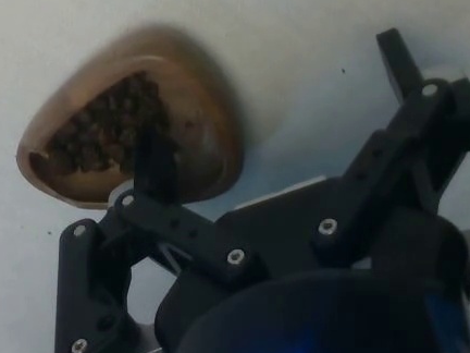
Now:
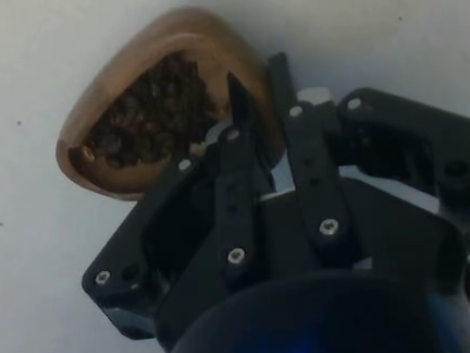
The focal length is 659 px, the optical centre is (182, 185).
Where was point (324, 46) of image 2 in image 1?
[263, 102]
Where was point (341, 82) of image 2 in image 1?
[284, 138]
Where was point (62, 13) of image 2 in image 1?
out of view
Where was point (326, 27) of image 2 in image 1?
[263, 83]
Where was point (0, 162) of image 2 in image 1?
out of view
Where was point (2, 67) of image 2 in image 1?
out of view
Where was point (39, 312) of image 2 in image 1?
out of view
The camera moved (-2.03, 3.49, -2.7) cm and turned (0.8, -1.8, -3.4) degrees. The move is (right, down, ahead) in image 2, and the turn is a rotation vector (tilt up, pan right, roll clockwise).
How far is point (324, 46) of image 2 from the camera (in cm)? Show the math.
In image 1: (263, 102)
Lens distortion: small
Corrected for the turn = (263, 102) rotated by (-0.8, 1.8, 3.4) degrees = (288, 117)
Parallax in y = 117 - 46 = 71 px
Pixels from centre = 117 - 185 = -68 px
Depth = (focal length * move down - pixels from centre * move ahead) / parallax = (659 * 3.49 - (-68) * (-2.7)) / 71 = (2299.91 - 183.6) / 71 = 2116.31 / 71 = 29.8 cm
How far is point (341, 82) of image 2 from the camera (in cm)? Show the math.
In image 1: (284, 138)
Lens distortion: small
Corrected for the turn = (284, 138) rotated by (-0.8, 1.8, 3.4) degrees = (308, 154)
Parallax in y = 154 - 82 = 72 px
Pixels from centre = 154 - 185 = -31 px
Depth = (focal length * move down - pixels from centre * move ahead) / parallax = (659 * 3.49 - (-31) * (-2.7)) / 72 = (2299.91 - 83.7) / 72 = 2216.21 / 72 = 30.8 cm
